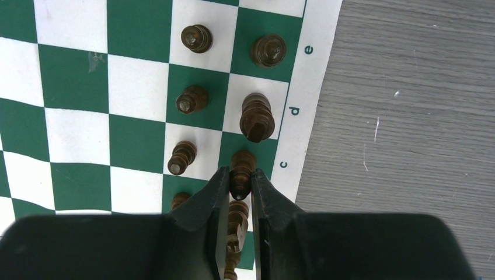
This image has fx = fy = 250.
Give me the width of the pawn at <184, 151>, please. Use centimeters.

Around 1.3 cm across.

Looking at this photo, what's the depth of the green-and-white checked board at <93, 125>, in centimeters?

It's about 16.3 cm away.

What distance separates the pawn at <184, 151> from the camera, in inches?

Estimated at 6.2 in.

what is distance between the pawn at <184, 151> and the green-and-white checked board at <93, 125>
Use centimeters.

Close to 6.4 cm.

